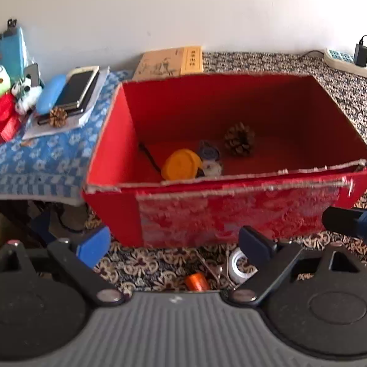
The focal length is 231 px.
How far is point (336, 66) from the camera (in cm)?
50.8
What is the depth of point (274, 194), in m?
0.178
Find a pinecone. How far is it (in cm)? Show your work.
Location: (239, 139)
Edges: (224, 137), (253, 142)
Apparent span = sqrt((253 - 224)^2 + (142 - 137)^2) = 29 px
Actual span: about 4.5 cm
Depth = focal length * actual span / apparent span = 231 * 4.5 / 29 = 35.8 cm
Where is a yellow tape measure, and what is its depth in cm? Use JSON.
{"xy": [181, 164], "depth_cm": 31.2}
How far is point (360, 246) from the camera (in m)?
0.231
